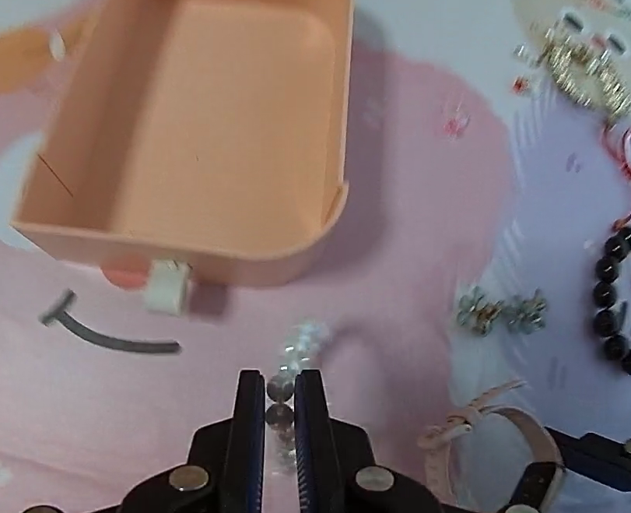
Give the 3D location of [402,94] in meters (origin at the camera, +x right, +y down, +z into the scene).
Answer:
(0.051, -0.092, 0.260)

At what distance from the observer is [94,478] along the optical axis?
18.5 cm

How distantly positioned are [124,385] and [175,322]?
0.038 metres

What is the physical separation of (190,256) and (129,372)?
67mm

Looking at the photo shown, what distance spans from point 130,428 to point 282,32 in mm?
229

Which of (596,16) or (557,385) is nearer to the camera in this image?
(557,385)

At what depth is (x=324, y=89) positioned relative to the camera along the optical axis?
251 millimetres

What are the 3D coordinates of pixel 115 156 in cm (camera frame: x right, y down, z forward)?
(-10.0, -5.1, 22.4)

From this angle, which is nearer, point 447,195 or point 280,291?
point 280,291

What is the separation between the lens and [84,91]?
0.201 meters

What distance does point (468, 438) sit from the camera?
0.694 feet

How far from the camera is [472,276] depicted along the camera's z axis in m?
0.234

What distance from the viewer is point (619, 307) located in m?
0.242

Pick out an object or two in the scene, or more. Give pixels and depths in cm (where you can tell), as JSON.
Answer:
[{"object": "tray", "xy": [187, 251], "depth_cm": 17.3}, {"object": "pearls", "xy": [299, 352]}]

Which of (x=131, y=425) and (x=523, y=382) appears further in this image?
(x=523, y=382)

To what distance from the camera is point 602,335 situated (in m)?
0.231

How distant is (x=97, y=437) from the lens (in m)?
0.190

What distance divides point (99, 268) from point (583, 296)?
0.256 metres
